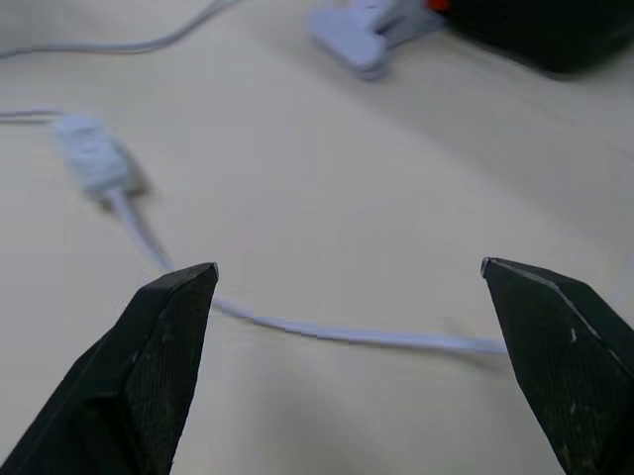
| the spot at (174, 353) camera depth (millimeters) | 72 |
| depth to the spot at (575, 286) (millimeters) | 74 |
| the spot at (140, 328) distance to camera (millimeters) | 65 |
